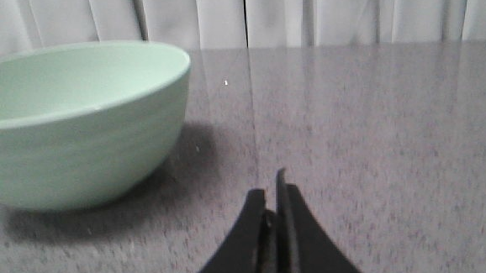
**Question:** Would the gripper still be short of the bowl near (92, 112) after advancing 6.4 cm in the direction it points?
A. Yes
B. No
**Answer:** A

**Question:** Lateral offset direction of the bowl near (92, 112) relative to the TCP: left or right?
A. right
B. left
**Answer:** B

